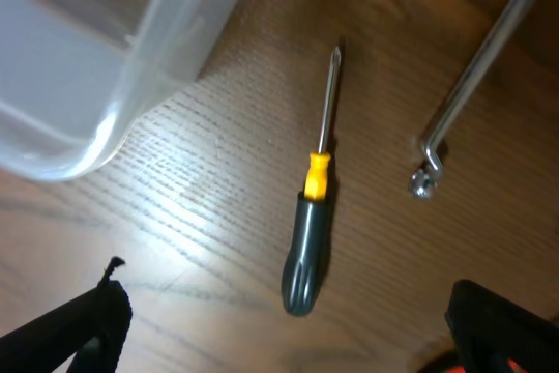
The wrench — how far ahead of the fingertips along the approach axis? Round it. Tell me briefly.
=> About 9cm along the axis.
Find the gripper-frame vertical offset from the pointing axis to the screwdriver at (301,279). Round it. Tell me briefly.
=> Shift 6cm down.
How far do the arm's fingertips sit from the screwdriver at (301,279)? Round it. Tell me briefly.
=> The gap is 10cm.
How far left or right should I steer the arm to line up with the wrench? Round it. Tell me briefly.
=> Estimate: 7cm right.
